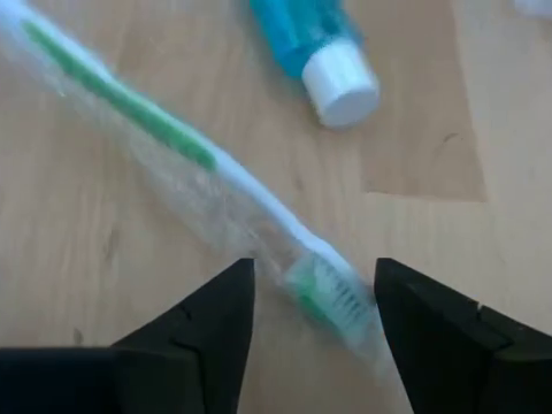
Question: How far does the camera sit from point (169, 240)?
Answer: around 11.4 cm

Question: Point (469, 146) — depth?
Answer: around 14.5 cm

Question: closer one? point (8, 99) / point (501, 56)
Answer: point (8, 99)

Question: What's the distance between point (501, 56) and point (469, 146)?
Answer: around 5.7 cm

